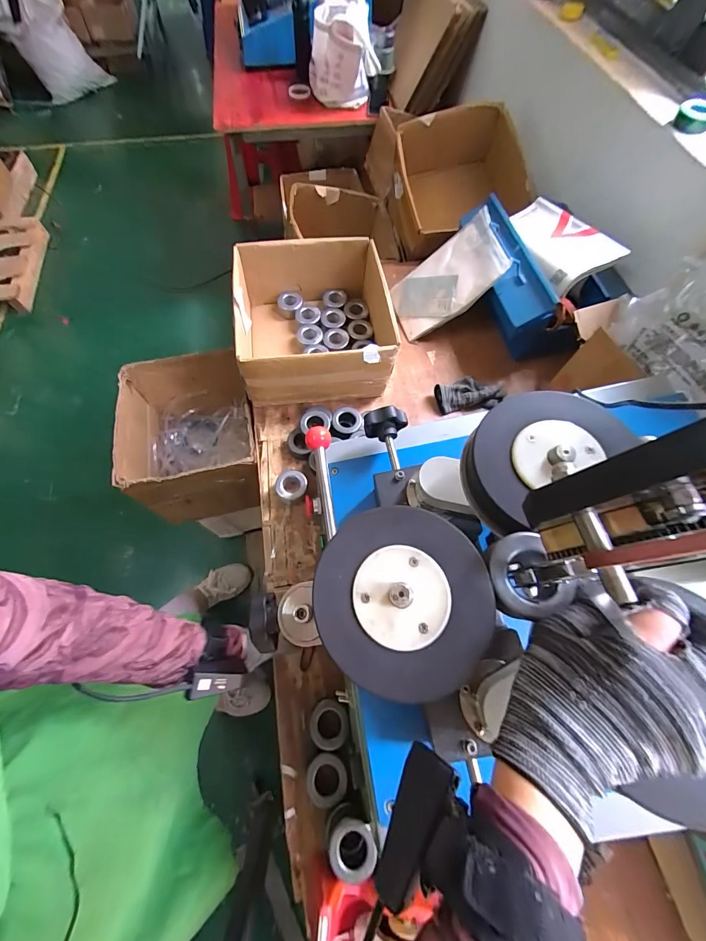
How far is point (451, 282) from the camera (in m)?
0.853
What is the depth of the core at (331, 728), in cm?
55.0
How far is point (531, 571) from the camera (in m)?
0.257
